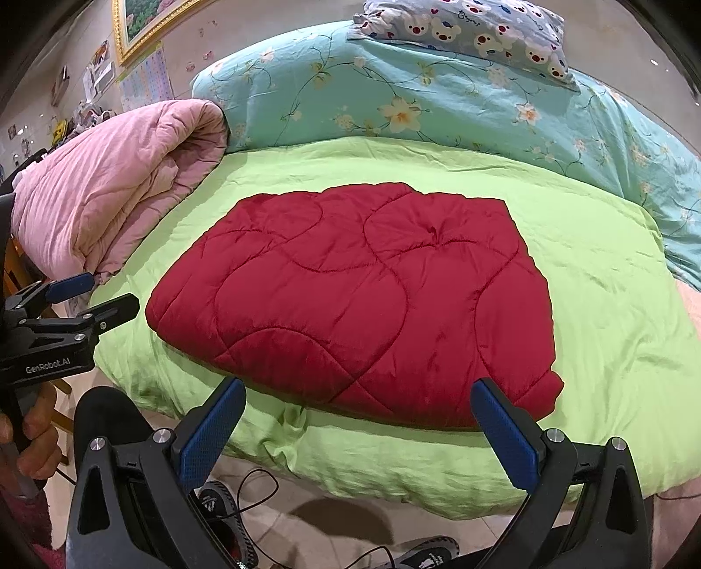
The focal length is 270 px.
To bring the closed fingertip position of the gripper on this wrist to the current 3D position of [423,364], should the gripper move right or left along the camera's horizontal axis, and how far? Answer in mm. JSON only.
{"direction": "right", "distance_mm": 52}

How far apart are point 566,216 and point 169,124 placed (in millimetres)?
1008

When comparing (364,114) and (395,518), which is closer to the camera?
(395,518)

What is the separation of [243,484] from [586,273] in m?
0.85

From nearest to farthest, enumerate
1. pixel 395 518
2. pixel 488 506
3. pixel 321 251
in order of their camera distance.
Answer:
pixel 488 506
pixel 321 251
pixel 395 518

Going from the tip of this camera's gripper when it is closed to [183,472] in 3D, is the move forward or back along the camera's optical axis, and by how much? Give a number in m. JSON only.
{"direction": "back", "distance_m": 0.072}

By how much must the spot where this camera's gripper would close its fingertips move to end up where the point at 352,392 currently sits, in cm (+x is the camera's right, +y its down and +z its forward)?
(-0.4, 4.3, 9.1)

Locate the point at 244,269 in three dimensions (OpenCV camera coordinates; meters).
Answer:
(-0.126, -0.034, 0.289)

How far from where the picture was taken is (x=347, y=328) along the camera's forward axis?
0.743 feet

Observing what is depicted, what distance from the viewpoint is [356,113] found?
568 mm

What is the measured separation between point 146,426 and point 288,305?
0.971ft

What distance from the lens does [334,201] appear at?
37.1cm

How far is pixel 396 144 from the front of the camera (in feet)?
1.96

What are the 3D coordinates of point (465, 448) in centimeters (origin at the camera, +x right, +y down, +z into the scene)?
(10.1, 13.7, 20.6)

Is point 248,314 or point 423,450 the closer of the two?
point 423,450

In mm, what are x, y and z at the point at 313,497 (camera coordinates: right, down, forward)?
(-97, 455, 491)

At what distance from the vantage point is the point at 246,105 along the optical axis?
59.2cm

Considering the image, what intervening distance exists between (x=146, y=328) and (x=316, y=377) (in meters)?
0.35

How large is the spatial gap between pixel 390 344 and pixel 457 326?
0.188 feet

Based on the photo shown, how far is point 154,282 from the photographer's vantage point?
43.4 centimetres

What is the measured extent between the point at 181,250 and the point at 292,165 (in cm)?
35.7

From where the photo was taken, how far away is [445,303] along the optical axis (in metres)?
0.22

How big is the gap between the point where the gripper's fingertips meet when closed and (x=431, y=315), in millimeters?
113

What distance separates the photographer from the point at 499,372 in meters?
0.19

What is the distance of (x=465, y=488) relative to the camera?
189 millimetres

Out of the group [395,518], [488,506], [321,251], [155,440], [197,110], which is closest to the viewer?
[155,440]

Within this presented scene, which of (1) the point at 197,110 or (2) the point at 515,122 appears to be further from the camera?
(1) the point at 197,110
